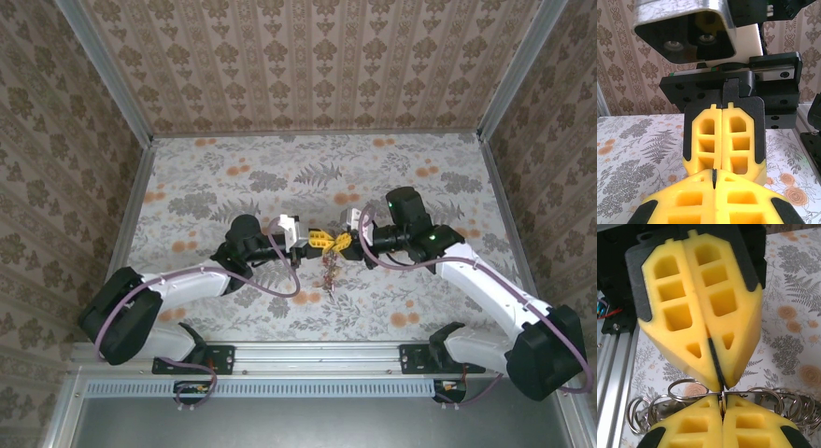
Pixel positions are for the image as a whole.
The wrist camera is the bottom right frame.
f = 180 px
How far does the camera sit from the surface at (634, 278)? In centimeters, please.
8.0 centimeters

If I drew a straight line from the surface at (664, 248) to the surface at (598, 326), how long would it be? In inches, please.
16.4 inches

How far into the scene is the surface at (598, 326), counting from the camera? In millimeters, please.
426 millimeters

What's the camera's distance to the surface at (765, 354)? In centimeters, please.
32.8 centimeters

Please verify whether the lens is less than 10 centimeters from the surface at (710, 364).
Yes

